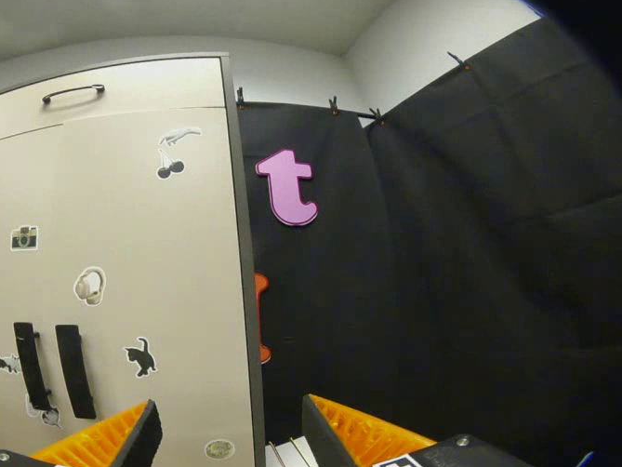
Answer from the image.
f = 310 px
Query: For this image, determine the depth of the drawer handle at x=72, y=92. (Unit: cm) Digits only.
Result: 37.8
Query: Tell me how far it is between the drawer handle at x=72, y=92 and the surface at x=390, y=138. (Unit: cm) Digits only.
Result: 120.4
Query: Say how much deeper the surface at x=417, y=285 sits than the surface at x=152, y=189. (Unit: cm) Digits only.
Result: 66.4
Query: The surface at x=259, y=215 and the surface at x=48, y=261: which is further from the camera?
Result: surface at x=259, y=215
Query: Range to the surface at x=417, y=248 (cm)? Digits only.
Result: 107.3
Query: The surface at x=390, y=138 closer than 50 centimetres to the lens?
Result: no
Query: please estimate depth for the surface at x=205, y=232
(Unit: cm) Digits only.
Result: 38.5
